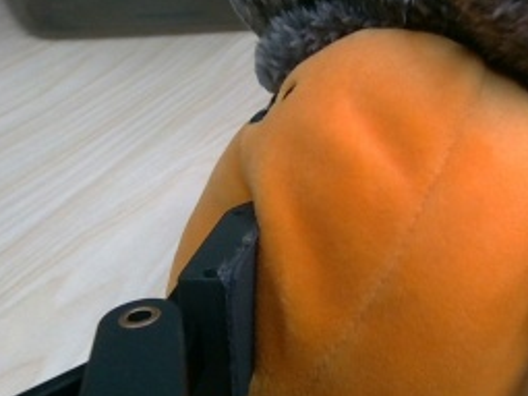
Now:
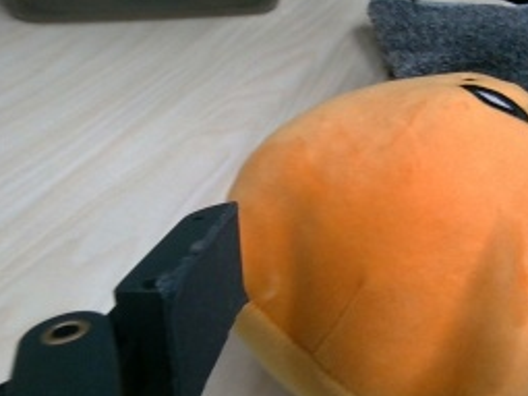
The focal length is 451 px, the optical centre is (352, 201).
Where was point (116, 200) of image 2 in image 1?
[107, 234]
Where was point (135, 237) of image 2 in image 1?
[122, 277]
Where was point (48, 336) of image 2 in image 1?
on the gripper
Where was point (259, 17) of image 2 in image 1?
hidden
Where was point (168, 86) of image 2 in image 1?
[175, 107]
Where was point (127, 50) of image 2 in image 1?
[137, 68]
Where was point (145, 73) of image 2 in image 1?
[153, 93]
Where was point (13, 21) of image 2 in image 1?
[27, 38]
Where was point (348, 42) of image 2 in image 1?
hidden
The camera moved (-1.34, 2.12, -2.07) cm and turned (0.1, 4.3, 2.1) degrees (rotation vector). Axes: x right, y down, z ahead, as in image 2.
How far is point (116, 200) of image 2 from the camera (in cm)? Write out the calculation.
Match in image 1: (107, 234)
Lens distortion: small
With the camera's turn undone = (107, 234) rotated by (-0.1, -4.3, -2.1) degrees = (63, 246)
Shift in x = 63 - 116 = -53 px
Pixels from centre = 63 - 352 = -289 px
Depth = (focal length * move right - pixels from centre * move ahead) / shift = (451 * (-1.34) - (-289) * (-2.07)) / (-53) = (-604.34 - 598.23) / (-53) = -1202.57 / (-53) = 22.7 cm
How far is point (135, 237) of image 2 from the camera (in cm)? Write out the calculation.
Match in image 1: (122, 277)
Lens distortion: small
With the camera's turn undone = (122, 277) rotated by (-0.1, -4.3, -2.1) degrees = (81, 290)
Shift in x = 81 - 135 = -54 px
Pixels from centre = 81 - 352 = -271 px
Depth = (focal length * move right - pixels from centre * move ahead) / shift = (451 * (-1.34) - (-271) * (-2.07)) / (-54) = (-604.34 - 560.97) / (-54) = -1165.31 / (-54) = 21.6 cm
